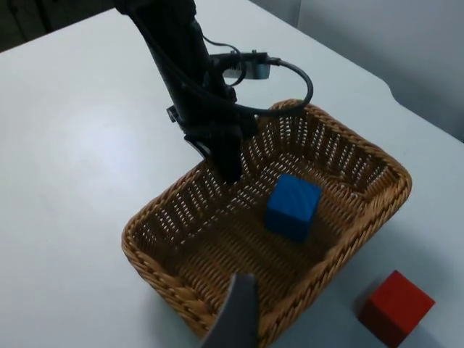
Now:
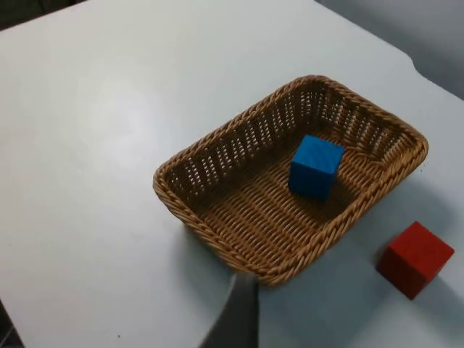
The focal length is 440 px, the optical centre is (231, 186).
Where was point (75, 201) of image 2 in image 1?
[44, 252]
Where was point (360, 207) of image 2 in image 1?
[337, 261]
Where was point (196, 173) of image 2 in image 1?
[170, 220]
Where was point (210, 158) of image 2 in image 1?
[183, 203]
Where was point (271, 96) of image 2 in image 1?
hidden
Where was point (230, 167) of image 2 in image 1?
[207, 206]
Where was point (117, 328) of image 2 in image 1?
out of view
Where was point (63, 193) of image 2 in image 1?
[32, 242]
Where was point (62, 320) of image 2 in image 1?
out of view
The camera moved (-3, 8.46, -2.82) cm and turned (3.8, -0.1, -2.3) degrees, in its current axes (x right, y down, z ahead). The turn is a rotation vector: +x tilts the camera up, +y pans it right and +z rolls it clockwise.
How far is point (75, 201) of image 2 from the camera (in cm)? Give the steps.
Match in image 1: (44, 252)
Lens distortion: small
With the camera's turn undone = (44, 252) rotated by (-3.8, 0.1, 2.3) degrees = (40, 274)
Shift in y = 274 - 201 = 73 px
Pixels from centre = 274 - 186 = 88 px
Depth = (focal length * move down - pixels from centre * move ahead) / shift = (440 * 8.46 - 88 * (-2.82)) / 73 = (3722.4 - (-248.16)) / 73 = 3970.56 / 73 = 54.4 cm
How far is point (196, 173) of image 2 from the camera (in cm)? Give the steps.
Match in image 1: (170, 220)
Lens distortion: small
With the camera's turn undone = (170, 220) rotated by (-3.8, 0.1, 2.3) degrees = (168, 247)
Shift in y = 247 - 173 = 74 px
Pixels from centre = 247 - 186 = 61 px
Depth = (focal length * move down - pixels from centre * move ahead) / shift = (440 * 8.46 - 61 * (-2.82)) / 74 = (3722.4 - (-172.02)) / 74 = 3894.42 / 74 = 52.6 cm
